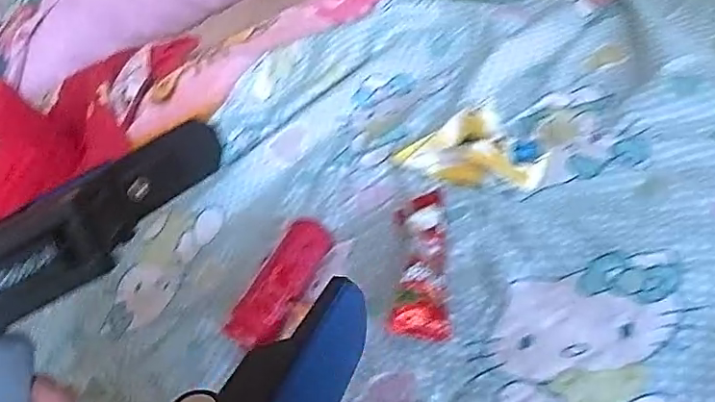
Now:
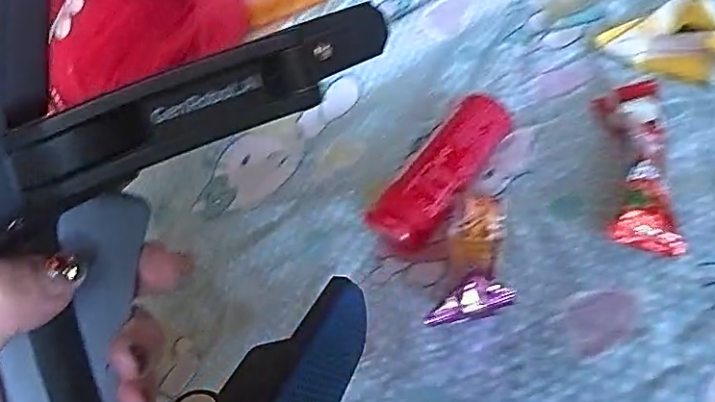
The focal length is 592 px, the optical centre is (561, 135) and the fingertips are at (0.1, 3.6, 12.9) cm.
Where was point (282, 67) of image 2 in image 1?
[69, 237]
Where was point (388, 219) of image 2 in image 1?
[239, 330]
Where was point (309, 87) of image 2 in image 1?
[100, 253]
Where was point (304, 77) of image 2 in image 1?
[90, 244]
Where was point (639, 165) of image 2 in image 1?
[410, 269]
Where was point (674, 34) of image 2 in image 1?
[457, 145]
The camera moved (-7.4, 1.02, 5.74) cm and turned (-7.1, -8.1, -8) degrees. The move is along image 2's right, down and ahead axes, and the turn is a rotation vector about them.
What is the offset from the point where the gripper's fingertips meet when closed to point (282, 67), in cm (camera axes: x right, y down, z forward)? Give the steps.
In image 1: (69, 237)
Lens distortion: too large to triangulate
Depth by eye ≈ 13.3 cm
Right of the camera ≈ -6.9 cm
Down from the camera ≈ -1.7 cm
Offset = (right, down, depth) - fingertips = (-6.9, -1.7, 13.3) - (0.1, 3.6, 12.9) = (-7.0, -5.3, 0.4) cm
Between the fingers? no
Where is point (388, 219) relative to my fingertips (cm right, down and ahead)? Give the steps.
In image 1: (239, 330)
Lens distortion: too large to triangulate
Depth by eye ≈ 27.7 cm
Right of the camera ≈ -8.4 cm
Down from the camera ≈ 4.1 cm
Offset = (right, down, depth) - fingertips = (-8.4, 4.1, 27.7) - (0.1, 3.6, 12.9) = (-8.5, 0.5, 14.8) cm
Between the fingers? no
